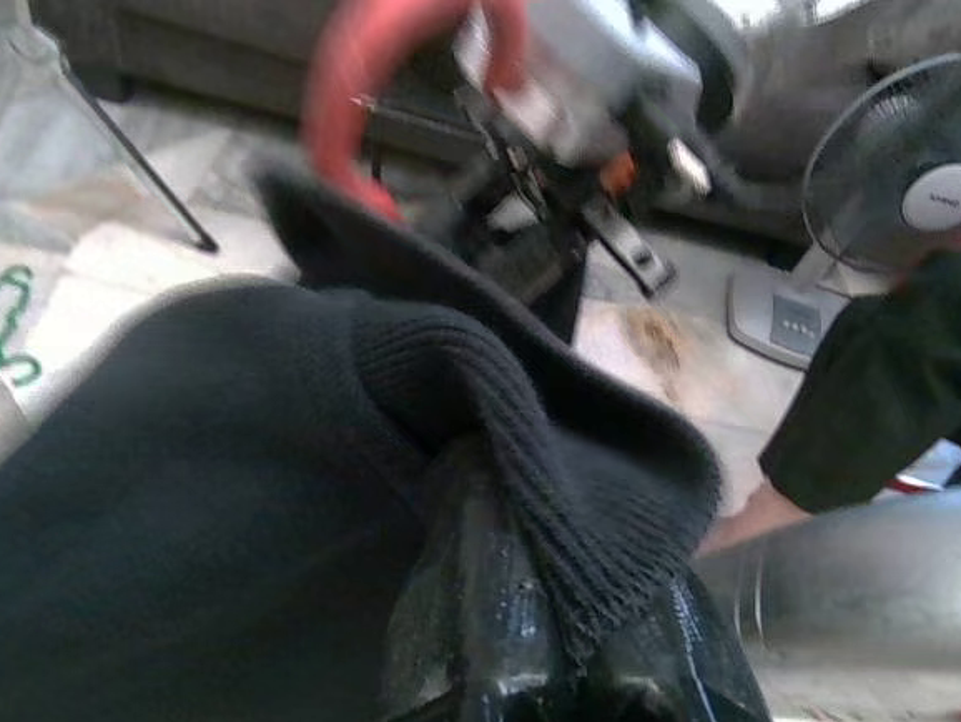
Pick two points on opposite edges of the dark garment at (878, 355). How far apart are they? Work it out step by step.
True size ~ 16.5 cm
Opposite edges: (860, 299), (913, 460)
Size in the image = sqrt((913 - 860)**2 + (460 - 299)**2) = 169 px
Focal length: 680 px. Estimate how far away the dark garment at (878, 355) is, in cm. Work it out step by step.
Depth = focal length * true size / size in the image = 680 * 16.5 / 169 = 66.4 cm
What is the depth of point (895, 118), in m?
1.002
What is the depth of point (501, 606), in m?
0.061
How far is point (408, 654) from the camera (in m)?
0.062
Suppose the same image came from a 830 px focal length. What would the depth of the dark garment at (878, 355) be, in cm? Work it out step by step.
Depth = focal length * true size / size in the image = 830 * 16.5 / 169 = 81.0 cm
